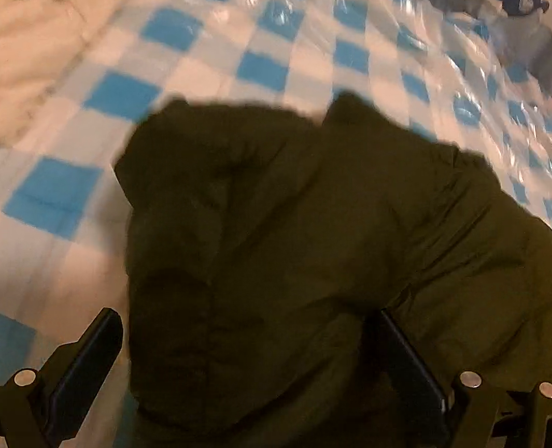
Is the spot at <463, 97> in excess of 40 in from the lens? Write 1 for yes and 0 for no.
0
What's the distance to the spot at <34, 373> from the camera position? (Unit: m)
~0.065 m.
